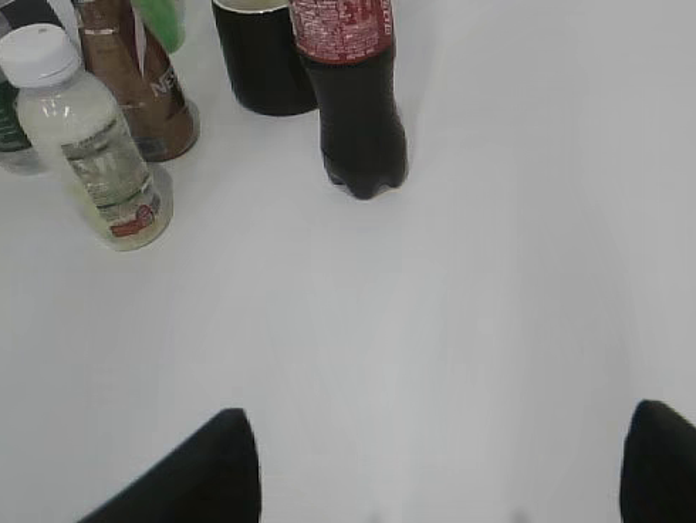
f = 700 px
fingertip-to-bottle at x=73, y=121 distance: 14.8 in
